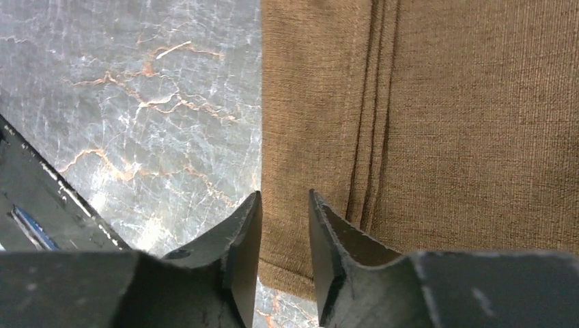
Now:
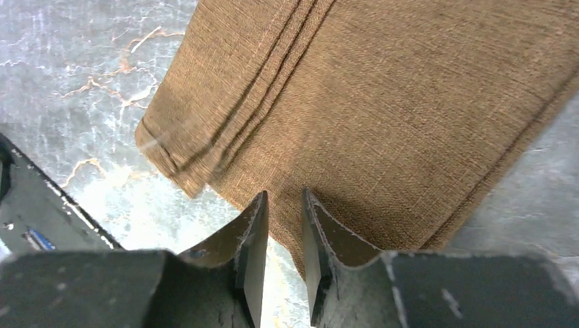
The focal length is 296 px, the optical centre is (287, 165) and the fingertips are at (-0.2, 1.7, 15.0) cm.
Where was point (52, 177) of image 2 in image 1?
[49, 160]
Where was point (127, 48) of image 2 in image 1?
[152, 54]
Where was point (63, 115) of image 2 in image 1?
[71, 102]
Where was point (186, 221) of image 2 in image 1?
[192, 222]
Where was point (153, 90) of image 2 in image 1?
[175, 98]
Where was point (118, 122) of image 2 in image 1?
[133, 120]
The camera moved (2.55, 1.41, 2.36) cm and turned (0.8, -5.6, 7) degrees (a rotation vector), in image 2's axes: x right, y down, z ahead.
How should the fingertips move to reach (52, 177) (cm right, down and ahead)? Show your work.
In image 1: (49, 160)
Lens distortion: small
Corrected for the turn = (49, 160) rotated by (-0.8, 5.6, -7) degrees = (94, 190)
Shift in x = 94 - 52 = 42 px
Pixels from centre = 94 - 287 = -193 px
Depth = (focal length * move right - pixels from centre * move ahead) / shift = (296 * 2.55 - (-193) * 2.36) / 42 = (754.8 - (-455.48)) / 42 = 1210.28 / 42 = 28.8 cm
Right of the camera ≈ -23.2 cm
Down from the camera ≈ 1.2 cm
From the fingertips = (right, down, depth) - fingertips = (-23.2, 1.2, 28.8) - (-0.2, 1.7, 15.0) = (-23.0, -0.5, 13.8) cm
Would closing now pinch that exact spot? no
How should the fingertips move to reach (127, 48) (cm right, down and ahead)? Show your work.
In image 1: (152, 54)
Lens distortion: small
Corrected for the turn = (152, 54) rotated by (-0.8, 5.6, -7) degrees = (175, 78)
Shift in x = 175 - 127 = 48 px
Pixels from centre = 175 - 287 = -112 px
Depth = (focal length * move right - pixels from centre * move ahead) / shift = (296 * 2.55 - (-112) * 2.36) / 48 = (754.8 - (-264.32)) / 48 = 1019.12 / 48 = 21.2 cm
Right of the camera = (x - centre x) * depth / focal length = (127 - 287) * 21.2 / 296 = -11.5 cm
Down from the camera = (y - centre y) * depth / focal length = (48 - 165) * 21.2 / 296 = -8.4 cm
From the fingertips = (right, down, depth) - fingertips = (-11.5, -8.4, 21.2) - (-0.2, 1.7, 15.0) = (-11.3, -10.1, 6.2) cm
Would closing now pinch that exact spot? no
